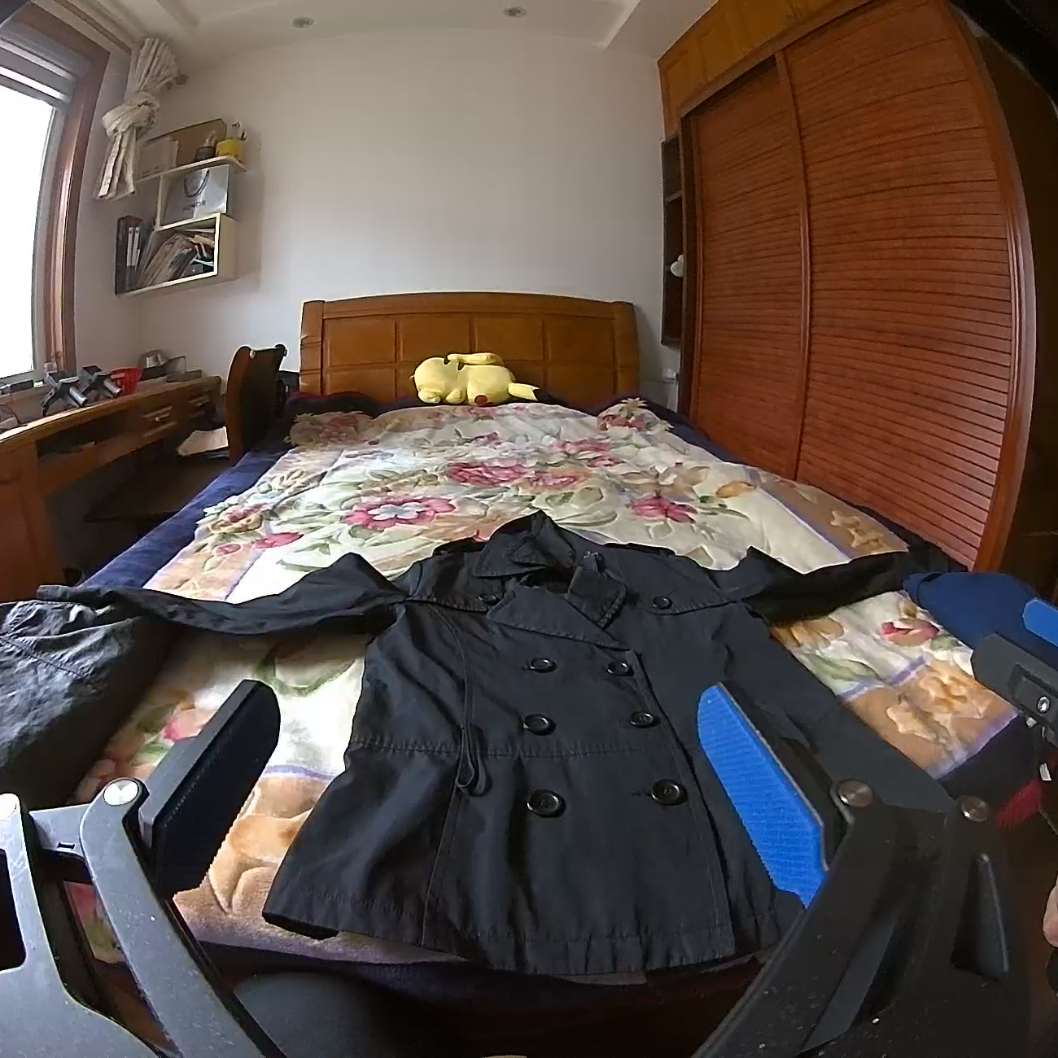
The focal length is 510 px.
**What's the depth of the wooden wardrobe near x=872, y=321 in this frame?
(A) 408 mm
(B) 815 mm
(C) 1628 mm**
(B)

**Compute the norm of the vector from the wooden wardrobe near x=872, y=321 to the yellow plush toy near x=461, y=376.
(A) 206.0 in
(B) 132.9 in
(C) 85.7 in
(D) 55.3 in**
(D)

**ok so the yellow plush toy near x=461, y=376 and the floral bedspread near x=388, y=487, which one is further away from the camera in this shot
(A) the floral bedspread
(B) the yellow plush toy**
(B)

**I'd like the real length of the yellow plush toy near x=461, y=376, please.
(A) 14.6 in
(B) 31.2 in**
(A)

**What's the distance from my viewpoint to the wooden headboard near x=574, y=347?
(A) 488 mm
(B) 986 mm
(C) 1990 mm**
(C)

